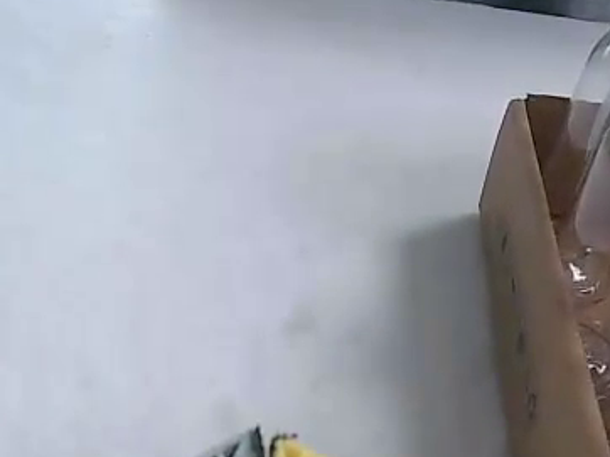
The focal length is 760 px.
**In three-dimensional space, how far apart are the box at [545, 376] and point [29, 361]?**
0.155 metres.

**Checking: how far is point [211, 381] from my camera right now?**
0.237 metres.

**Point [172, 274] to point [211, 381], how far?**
0.049 metres.

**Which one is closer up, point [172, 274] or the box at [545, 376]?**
The box at [545, 376].

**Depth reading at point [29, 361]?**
0.237 metres.

